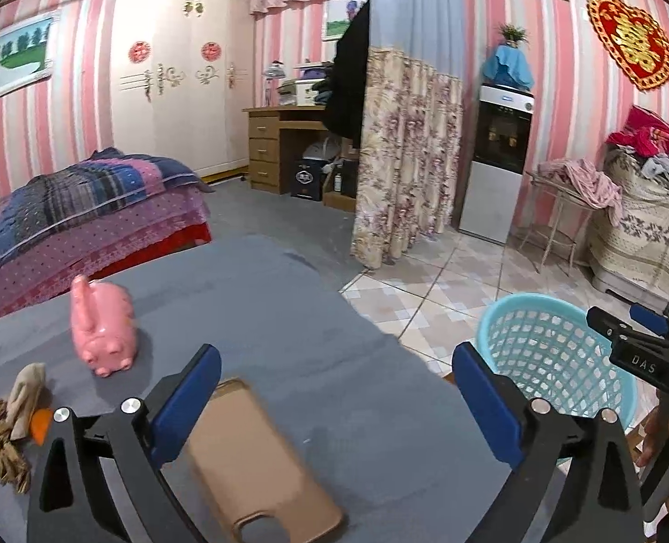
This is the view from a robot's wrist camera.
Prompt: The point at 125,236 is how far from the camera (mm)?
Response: about 898 millimeters

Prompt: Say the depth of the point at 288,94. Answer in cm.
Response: about 219.3 centimeters

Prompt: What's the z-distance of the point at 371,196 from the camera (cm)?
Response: about 108.1 centimeters

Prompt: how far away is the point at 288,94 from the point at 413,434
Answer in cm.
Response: about 267.6 centimeters

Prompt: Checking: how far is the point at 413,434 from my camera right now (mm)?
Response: about 194 millimeters

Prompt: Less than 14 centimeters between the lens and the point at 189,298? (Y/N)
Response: N

